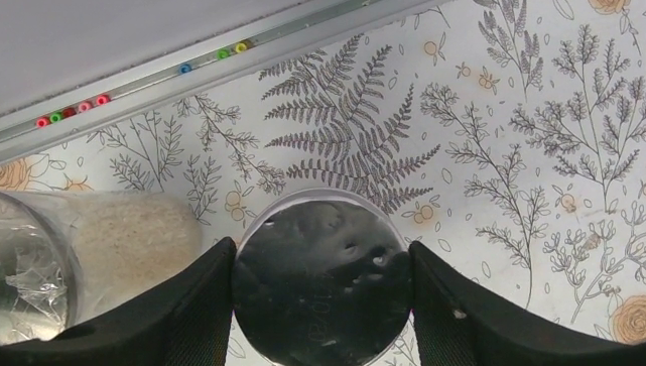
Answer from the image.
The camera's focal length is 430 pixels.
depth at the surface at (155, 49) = 32.3 centimeters
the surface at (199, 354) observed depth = 10.0 centimeters
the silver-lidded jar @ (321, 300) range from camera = 12.9 centimeters
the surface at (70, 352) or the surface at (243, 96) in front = the surface at (70, 352)
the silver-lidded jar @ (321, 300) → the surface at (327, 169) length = 15.7 centimeters
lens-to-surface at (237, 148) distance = 28.0 centimeters
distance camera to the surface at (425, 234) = 27.9 centimeters
